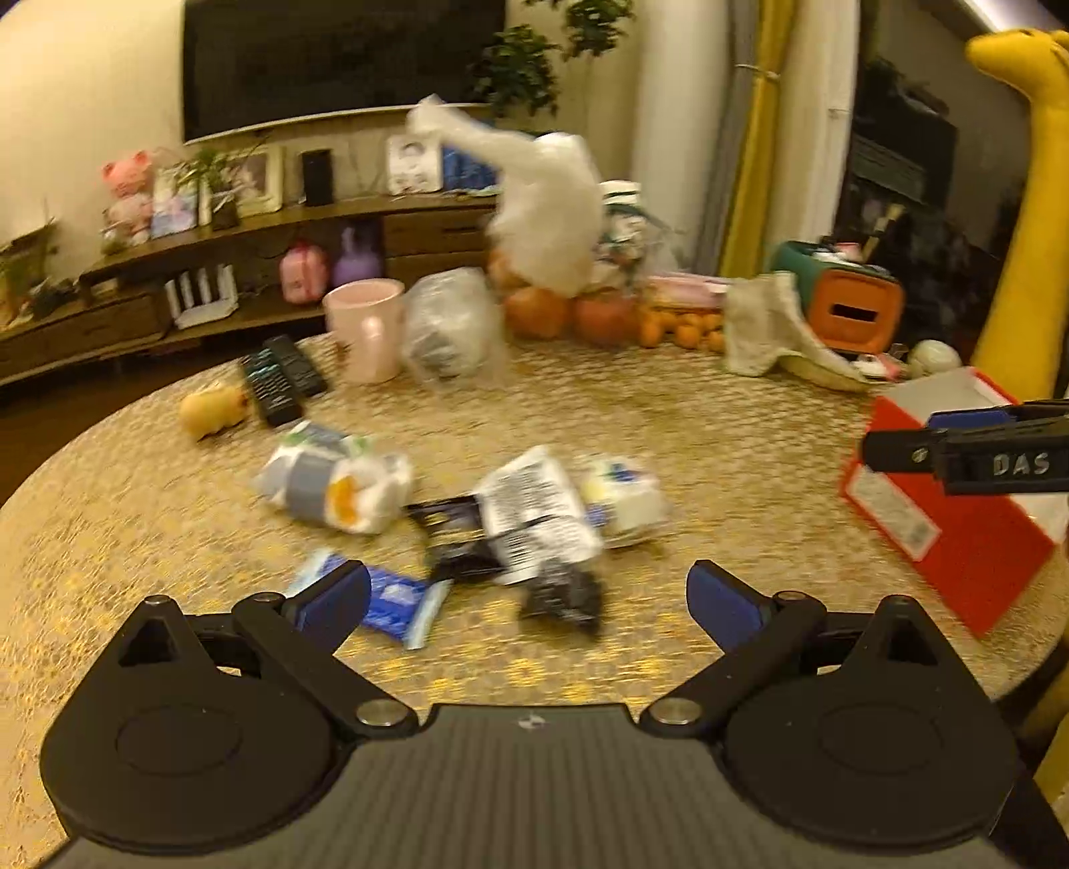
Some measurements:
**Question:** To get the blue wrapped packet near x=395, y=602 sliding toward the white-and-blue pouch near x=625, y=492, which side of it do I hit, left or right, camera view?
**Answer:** left

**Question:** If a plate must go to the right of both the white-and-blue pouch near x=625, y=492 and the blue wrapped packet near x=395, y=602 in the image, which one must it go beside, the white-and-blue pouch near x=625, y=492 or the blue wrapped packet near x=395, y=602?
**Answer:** the white-and-blue pouch

